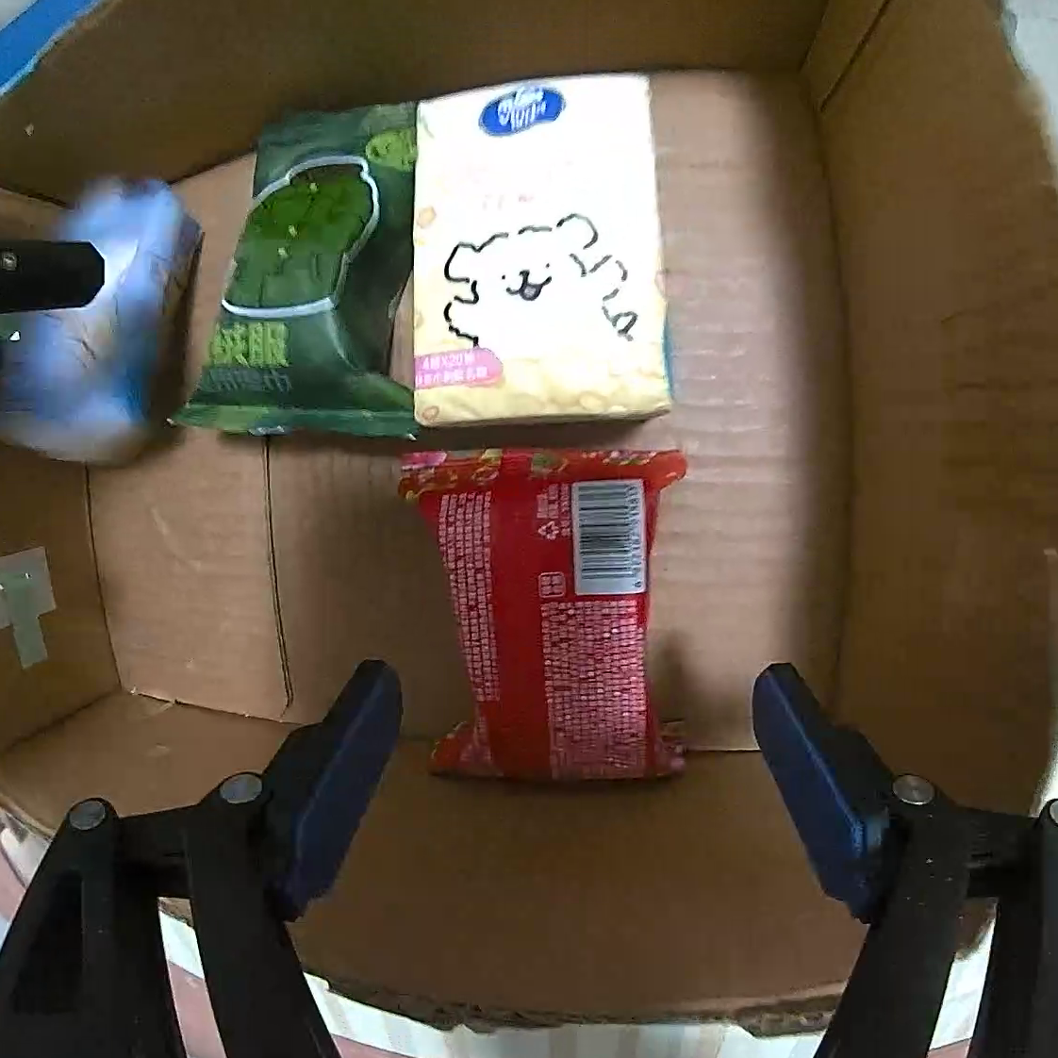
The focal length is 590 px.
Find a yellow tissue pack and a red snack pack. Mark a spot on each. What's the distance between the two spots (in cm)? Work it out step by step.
Yellow tissue pack: at (537, 254), depth ≈ 12.1 cm
Red snack pack: at (555, 608), depth ≈ 14.5 cm
Offset across the image ≈ 8.2 cm
Depth offset = 14.5 - 12.1 = 2.4 cm
Total distance = √(offset across the image² + depth offset²) = √(8.2² + 2.4²) = 8.5 cm
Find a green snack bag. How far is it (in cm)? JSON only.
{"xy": [305, 274], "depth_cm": 13.1}
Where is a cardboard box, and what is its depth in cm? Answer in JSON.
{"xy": [938, 405], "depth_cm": 10.8}
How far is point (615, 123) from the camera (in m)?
0.116
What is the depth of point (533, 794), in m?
0.159
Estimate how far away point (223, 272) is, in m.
0.178
